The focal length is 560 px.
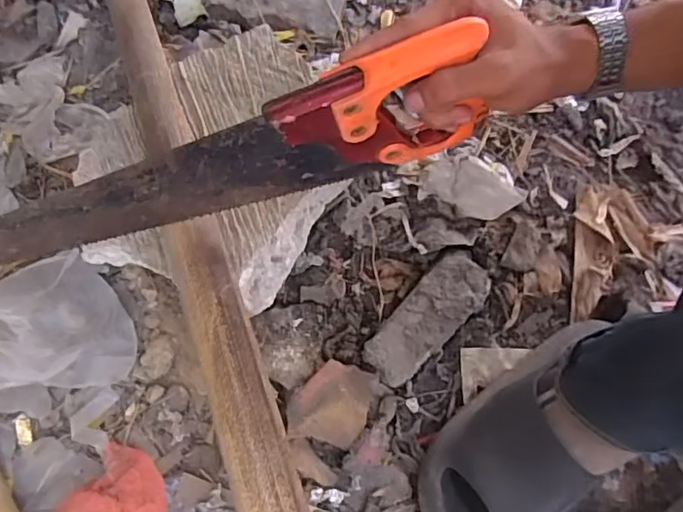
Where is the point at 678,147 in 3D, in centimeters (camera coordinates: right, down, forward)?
(39.1, -12.5, 70.1)

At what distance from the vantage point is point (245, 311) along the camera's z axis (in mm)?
560

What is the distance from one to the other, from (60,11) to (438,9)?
0.539m

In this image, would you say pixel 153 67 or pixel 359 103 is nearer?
pixel 359 103

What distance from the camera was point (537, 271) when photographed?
622mm

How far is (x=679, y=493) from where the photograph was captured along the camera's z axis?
0.568m

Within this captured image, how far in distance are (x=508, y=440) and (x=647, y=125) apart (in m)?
0.418

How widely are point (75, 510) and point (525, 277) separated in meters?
0.515

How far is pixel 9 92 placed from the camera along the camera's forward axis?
643mm

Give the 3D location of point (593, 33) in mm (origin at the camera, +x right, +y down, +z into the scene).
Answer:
(161, -143, 386)

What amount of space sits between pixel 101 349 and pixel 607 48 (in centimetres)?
50.3

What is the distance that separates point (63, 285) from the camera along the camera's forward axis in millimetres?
566

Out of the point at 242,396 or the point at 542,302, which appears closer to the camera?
the point at 242,396

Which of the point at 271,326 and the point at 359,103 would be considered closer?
the point at 359,103

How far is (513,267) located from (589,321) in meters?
0.091

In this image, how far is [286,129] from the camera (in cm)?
37.6

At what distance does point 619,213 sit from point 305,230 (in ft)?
1.143

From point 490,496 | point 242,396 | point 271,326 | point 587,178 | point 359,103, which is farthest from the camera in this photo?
point 587,178

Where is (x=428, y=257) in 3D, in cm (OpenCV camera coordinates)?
(9.1, 0.3, 60.9)

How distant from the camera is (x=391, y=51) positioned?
365 millimetres

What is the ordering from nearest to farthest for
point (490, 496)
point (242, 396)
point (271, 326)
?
point (242, 396), point (490, 496), point (271, 326)

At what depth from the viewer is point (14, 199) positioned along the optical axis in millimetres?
608

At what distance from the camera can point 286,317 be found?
1.918 ft
